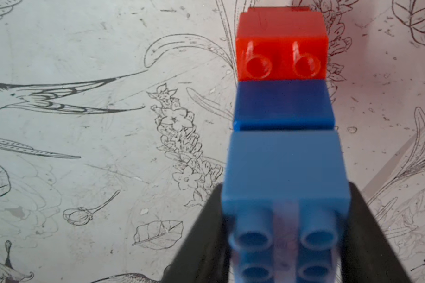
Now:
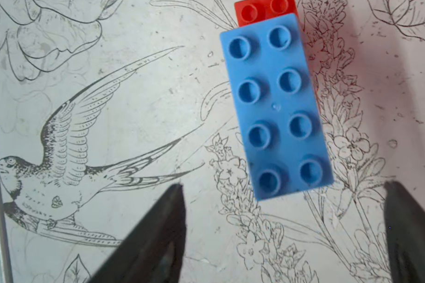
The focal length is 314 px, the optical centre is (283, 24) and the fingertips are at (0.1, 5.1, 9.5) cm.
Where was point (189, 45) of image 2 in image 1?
out of view
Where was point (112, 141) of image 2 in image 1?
[18, 62]
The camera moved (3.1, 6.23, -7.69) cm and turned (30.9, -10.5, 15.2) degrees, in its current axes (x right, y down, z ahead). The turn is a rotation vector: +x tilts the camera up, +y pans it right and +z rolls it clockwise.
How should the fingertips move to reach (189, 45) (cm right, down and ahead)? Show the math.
In image 1: out of view, so can't triangulate
Depth: about 22.4 cm
Right of the camera = (x - centre x) * depth / focal length = (189 - 283) * 22.4 / 314 = -6.7 cm
Down from the camera = (y - centre y) * depth / focal length = (45 - 24) * 22.4 / 314 = 1.5 cm
Offset = (right, down, depth) - fingertips = (-6.7, 1.5, 22.4) - (0.1, 5.1, 9.5) = (-6.8, -3.6, 12.9) cm
Would the fingertips close on that exact spot? no
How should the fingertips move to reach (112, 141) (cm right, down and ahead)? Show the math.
In image 1: (18, 62)
Lens distortion: small
Corrected for the turn = (18, 62) rotated by (-30.9, 10.5, -15.2) degrees = (88, 325)
Shift in y = 325 - 141 = 184 px
Pixels from centre = 325 - 24 = 301 px
Depth = (focal length * move down - pixels from centre * move ahead) / shift = (314 * 6.23 - 301 * (-7.69)) / 184 = (1956.22 - (-2314.69)) / 184 = 4270.91 / 184 = 23.2 cm
Right of the camera: about -12.7 cm
Down from the camera: about 8.1 cm
Offset = (right, down, depth) - fingertips = (-12.7, 8.1, 23.2) - (0.1, 5.1, 9.5) = (-12.8, 3.0, 13.7) cm
Would the fingertips close on that exact spot? no
